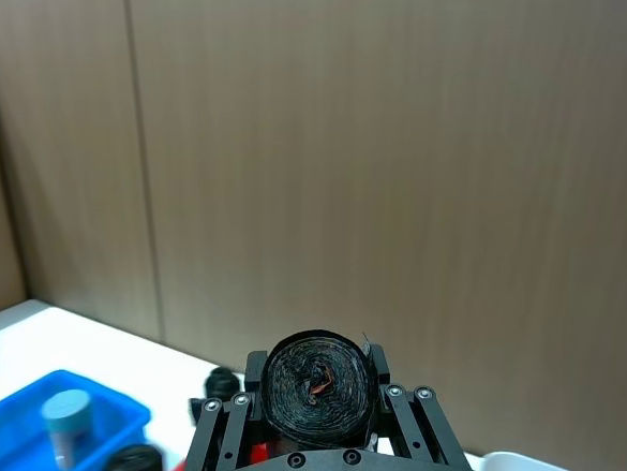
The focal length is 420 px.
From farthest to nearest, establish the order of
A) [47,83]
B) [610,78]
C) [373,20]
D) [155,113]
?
[47,83] → [155,113] → [373,20] → [610,78]

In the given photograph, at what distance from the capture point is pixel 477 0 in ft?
1.303

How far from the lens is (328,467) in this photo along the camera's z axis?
10.5cm

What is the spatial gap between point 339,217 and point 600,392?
1.118ft

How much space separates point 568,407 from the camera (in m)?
0.471

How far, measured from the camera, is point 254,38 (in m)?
0.509

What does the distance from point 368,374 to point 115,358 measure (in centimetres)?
69.2

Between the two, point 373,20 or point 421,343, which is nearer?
point 373,20

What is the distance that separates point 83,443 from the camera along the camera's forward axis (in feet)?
1.589

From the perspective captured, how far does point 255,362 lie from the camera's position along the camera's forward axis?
14.8 centimetres

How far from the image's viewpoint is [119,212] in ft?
2.320

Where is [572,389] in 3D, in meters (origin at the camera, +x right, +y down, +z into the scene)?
(0.283, 0.168, 0.463)

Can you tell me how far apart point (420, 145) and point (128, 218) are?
496 millimetres

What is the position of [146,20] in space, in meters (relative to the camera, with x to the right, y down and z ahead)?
(-0.231, -0.297, 0.572)

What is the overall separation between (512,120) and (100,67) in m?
0.585

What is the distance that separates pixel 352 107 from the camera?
48.1 cm

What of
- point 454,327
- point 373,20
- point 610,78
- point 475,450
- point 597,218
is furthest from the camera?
point 475,450

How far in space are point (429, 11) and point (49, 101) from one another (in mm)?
637

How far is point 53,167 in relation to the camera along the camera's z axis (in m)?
0.752

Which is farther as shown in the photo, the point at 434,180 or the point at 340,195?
the point at 340,195

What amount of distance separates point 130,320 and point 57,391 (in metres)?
0.231

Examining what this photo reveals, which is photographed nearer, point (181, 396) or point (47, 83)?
point (181, 396)

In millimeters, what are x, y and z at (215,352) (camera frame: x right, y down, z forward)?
(-162, 194, 698)
